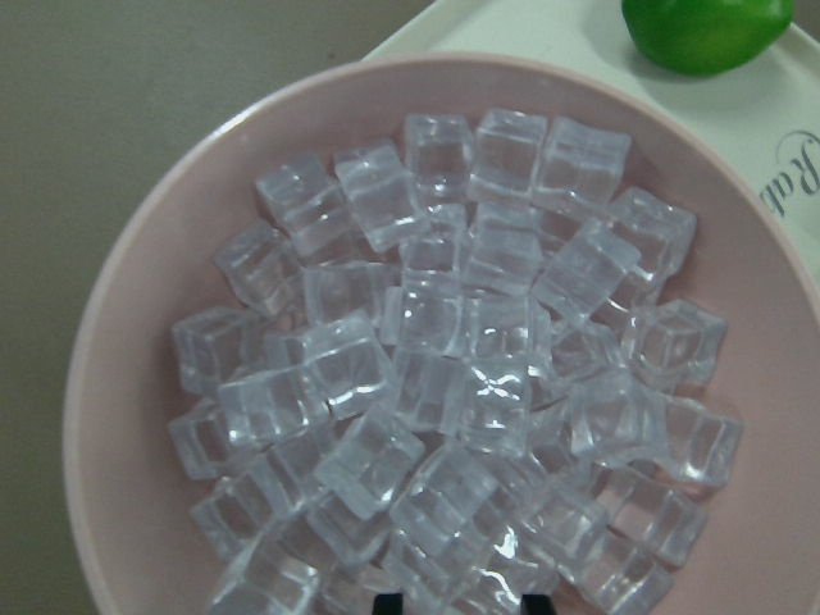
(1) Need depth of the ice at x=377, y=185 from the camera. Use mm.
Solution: ~197 mm
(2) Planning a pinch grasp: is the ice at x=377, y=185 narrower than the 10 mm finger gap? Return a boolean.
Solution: false
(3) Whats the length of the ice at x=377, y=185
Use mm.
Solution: ~34 mm
